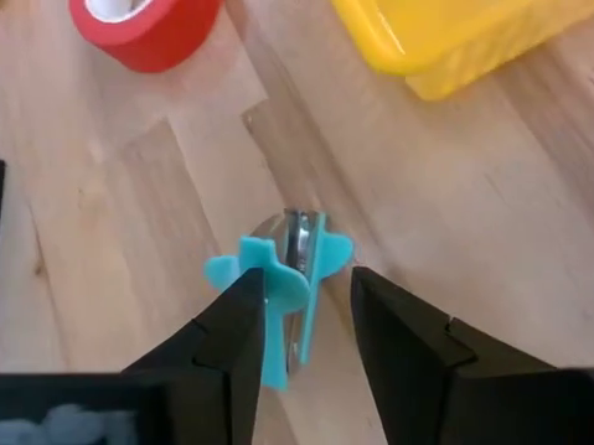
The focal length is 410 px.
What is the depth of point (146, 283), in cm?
16.7
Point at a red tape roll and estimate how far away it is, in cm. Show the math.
Location: (158, 35)
Opposite edges: (82, 35), (206, 35)
Size in pixels = 206 - 82 = 124 px
Actual size: about 5.0 cm
Depth = focal length * actual size / size in pixels = 410 * 5.0 / 124 = 16.5 cm
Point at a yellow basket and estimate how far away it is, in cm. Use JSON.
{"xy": [491, 36], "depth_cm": 12.3}
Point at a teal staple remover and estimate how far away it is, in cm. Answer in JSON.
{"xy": [300, 253], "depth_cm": 12.0}
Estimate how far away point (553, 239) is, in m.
0.116
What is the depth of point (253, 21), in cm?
16.2
